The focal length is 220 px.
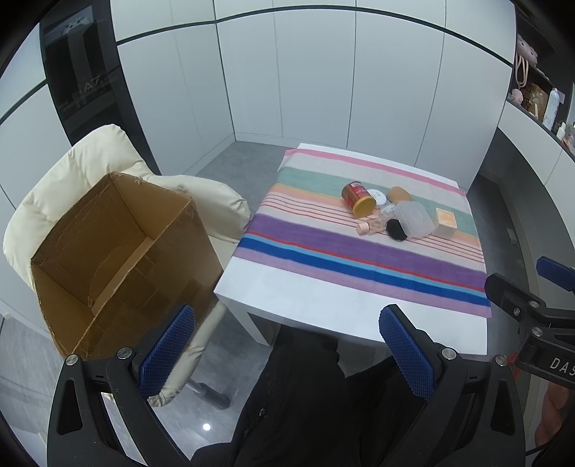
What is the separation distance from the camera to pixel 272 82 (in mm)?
1154

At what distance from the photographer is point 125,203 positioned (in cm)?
42.0

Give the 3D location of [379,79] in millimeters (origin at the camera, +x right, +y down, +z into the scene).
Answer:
(514, -900, 890)

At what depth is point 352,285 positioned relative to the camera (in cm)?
37.0

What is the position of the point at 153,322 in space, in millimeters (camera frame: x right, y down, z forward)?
(-184, 110, 253)

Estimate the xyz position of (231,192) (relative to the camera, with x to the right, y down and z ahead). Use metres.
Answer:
(-0.114, -0.107, 0.446)

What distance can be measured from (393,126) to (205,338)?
4.530 feet

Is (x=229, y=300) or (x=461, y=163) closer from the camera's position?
(x=229, y=300)

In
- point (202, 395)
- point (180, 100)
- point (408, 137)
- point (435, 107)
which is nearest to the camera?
point (202, 395)

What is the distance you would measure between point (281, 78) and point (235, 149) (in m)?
0.657

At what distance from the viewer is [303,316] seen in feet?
1.127

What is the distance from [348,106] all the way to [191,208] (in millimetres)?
1246

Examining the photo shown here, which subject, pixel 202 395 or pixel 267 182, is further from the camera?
pixel 267 182

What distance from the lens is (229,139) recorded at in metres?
1.590

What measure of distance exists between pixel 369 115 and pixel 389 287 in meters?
1.160

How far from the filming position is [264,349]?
74.3 cm

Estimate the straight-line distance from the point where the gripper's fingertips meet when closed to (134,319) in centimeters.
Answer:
21.8

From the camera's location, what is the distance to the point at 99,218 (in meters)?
0.363

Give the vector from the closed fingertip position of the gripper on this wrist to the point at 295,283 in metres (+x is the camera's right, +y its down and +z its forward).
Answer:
(0.017, 0.036, 0.249)

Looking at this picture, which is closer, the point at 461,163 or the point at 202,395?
the point at 202,395

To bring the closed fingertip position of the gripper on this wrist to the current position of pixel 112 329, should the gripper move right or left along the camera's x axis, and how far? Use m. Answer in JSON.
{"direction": "left", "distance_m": 0.207}

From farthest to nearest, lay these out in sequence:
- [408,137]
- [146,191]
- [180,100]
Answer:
[408,137], [180,100], [146,191]

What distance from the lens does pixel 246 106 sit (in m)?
1.370

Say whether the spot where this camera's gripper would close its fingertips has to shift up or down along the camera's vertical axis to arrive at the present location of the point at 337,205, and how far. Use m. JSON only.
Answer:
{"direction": "up", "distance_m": 0.120}

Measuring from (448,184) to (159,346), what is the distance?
765mm

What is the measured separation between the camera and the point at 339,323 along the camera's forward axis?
13.07 inches

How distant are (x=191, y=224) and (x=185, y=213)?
2.1cm
